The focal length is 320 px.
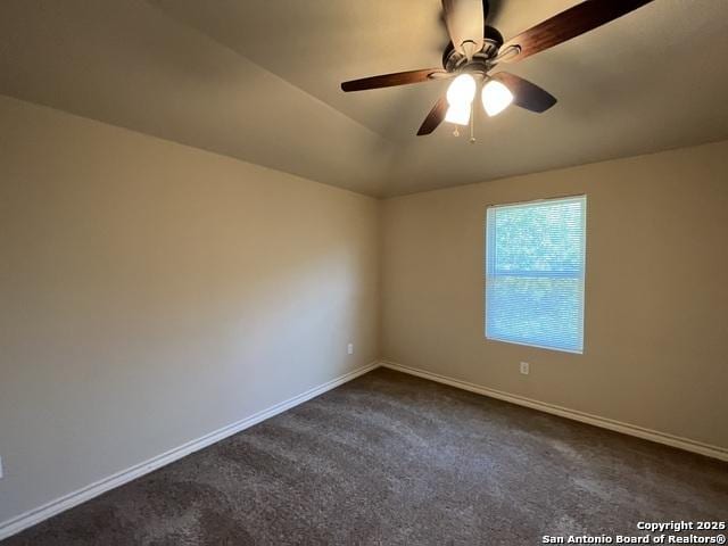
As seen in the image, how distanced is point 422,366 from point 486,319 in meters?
1.03

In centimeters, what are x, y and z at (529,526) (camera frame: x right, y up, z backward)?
(90, -138, -174)

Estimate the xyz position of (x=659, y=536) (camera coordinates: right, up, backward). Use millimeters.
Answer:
(1554, -1387, -1683)

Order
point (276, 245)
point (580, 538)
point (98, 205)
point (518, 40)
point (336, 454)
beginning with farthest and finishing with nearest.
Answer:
point (276, 245)
point (336, 454)
point (98, 205)
point (580, 538)
point (518, 40)

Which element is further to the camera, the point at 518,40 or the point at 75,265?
the point at 75,265

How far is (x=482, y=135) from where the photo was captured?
2.61m

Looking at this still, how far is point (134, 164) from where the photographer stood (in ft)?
6.93

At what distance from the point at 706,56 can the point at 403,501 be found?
2.89 m

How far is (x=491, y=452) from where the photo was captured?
2408 mm

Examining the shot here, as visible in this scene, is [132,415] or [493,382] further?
[493,382]

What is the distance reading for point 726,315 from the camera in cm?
230

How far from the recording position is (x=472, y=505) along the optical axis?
1.88m

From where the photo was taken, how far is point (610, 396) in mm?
2740

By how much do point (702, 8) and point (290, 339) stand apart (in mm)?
3332

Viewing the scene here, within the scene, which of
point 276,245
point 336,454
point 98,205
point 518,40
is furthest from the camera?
point 276,245

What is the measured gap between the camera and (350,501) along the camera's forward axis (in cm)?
191

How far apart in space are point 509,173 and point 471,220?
584mm

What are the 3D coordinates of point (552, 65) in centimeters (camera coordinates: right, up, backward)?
(104, 114, -176)

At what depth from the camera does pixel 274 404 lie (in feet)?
9.87

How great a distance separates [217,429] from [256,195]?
78.1 inches

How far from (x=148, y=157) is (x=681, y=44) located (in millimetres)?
3088

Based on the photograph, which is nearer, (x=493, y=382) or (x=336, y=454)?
(x=336, y=454)

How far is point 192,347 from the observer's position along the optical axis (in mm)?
2449
